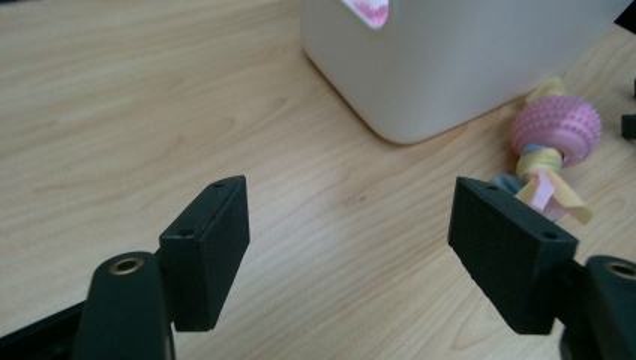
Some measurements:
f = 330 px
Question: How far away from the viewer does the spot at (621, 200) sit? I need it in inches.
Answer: 10.4 in or so.

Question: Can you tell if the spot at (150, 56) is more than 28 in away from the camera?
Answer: no

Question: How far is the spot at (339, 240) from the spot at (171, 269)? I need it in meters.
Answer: That's roughly 0.163 m.

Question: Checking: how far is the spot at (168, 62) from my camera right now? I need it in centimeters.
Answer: Roughly 29.6 cm.

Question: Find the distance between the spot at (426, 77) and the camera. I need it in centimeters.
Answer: Its depth is about 20.2 cm.

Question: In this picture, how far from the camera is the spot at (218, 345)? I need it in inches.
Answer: Roughly 7.0 in from the viewpoint.

